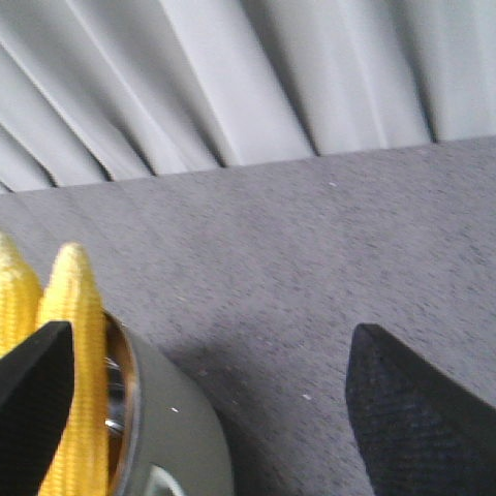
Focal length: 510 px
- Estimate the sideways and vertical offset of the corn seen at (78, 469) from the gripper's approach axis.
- 8.2cm left; 17.6cm down.
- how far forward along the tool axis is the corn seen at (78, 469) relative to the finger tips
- Approx. 14.1cm.
